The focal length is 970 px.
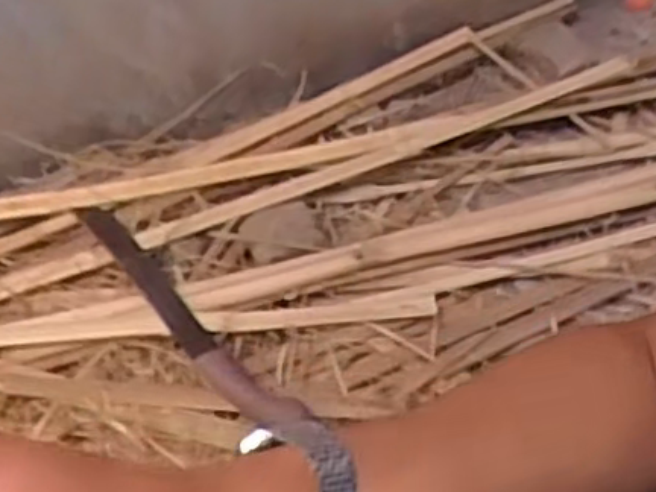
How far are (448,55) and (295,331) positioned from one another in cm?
46.6

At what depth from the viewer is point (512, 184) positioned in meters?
1.178

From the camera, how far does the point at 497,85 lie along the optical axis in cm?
126.3

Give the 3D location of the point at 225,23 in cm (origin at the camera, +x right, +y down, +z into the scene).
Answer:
(-12.2, -26.5, 116.0)

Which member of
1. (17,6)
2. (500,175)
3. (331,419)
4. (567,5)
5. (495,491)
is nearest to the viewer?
(495,491)

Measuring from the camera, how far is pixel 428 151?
3.856ft

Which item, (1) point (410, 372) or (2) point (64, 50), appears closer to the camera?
(1) point (410, 372)

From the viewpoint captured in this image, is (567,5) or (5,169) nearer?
(5,169)

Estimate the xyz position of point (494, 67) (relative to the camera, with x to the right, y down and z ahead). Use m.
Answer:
(0.219, -0.236, 1.269)

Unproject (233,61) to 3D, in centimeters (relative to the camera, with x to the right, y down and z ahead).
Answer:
(-11.7, -22.8, 120.6)

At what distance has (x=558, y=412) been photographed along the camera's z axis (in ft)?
1.339

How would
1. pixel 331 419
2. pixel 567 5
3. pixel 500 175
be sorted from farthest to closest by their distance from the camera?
pixel 567 5 → pixel 500 175 → pixel 331 419

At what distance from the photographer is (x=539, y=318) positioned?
1045 millimetres

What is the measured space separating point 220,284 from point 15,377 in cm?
22.7

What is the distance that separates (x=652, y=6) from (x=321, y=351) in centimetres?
74.7

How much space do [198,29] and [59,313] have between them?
368mm

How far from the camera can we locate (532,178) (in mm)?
1181

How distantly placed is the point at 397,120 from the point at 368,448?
907 millimetres

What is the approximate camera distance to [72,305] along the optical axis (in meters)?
1.089

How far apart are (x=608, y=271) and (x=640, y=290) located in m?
0.041

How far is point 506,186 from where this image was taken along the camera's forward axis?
117.7 cm

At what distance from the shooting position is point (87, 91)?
1169 mm

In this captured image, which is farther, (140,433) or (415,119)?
(415,119)
